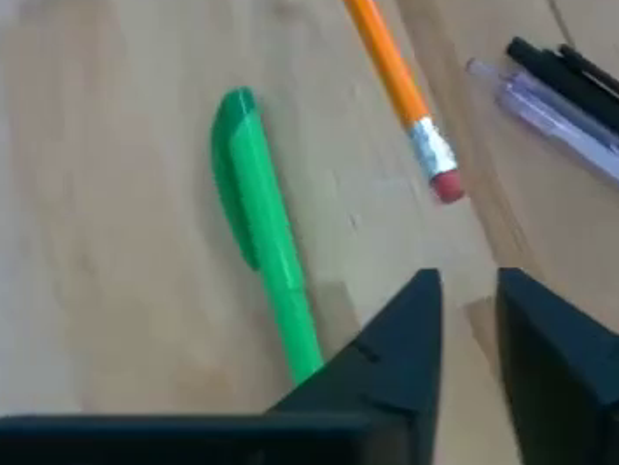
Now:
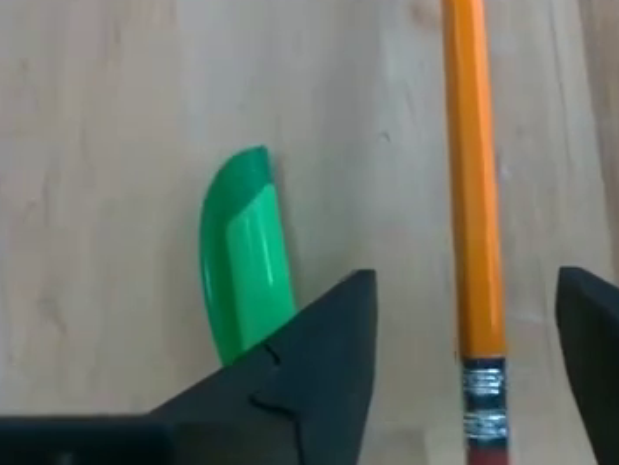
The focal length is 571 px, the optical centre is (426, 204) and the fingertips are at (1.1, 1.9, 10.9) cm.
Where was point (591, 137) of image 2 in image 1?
[412, 57]
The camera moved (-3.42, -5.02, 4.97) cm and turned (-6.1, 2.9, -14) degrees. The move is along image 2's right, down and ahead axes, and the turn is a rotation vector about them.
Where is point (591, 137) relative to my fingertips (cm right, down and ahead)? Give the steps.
Match in image 1: (412, 57)
Lens distortion: small
Without the rotation = (412, 57) rotated by (6.1, -2.9, 14) degrees = (427, -12)
Shift in x = 427 - 591 = -164 px
Pixels from centre = 427 - 426 = 1 px
Depth = (focal length * move right - pixels from centre * move ahead) / shift = (571 * (-3.42) - 1 * 4.97) / (-164) = (-1952.82 - 4.97) / (-164) = -1957.79 / (-164) = 11.9 cm
Right of the camera = (x - centre x) * depth / focal length = (591 - 426) * 11.9 / 571 = 3.4 cm
Down from the camera = (y - centre y) * depth / focal length = (137 - 204) * 11.9 / 571 = -1.4 cm
From the fingertips = (right, down, depth) - fingertips = (3.4, -1.4, 11.9) - (1.1, 1.9, 10.9) = (2.3, -3.3, 1.0) cm
Would the fingertips close on that exact spot? no
